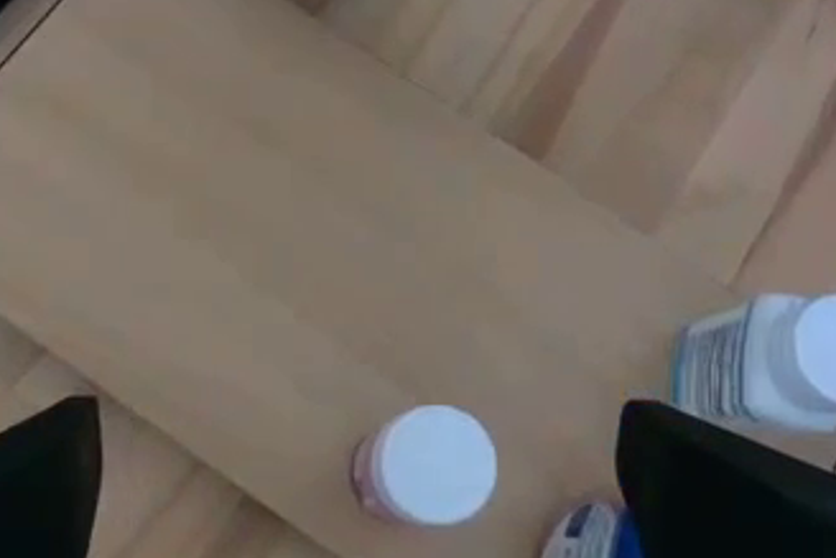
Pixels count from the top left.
Operator: What's the grasp width for the white cap at (x=437, y=454)?
Robot: 39 mm
Operator: Determine the distance from the white cap at (x=437, y=454) to the white bottle at (x=788, y=365).
Robot: 128 mm
